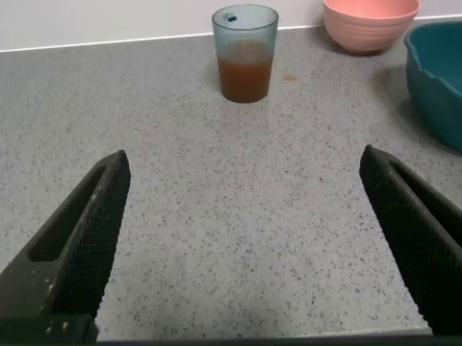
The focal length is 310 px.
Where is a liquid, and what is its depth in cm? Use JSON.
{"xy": [243, 66], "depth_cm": 39.8}
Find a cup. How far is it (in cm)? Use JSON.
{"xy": [242, 33], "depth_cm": 36.5}
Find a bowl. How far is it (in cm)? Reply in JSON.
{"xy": [366, 23], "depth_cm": 46.0}
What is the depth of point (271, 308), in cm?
24.5
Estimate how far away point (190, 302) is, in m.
0.251
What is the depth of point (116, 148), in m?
0.391
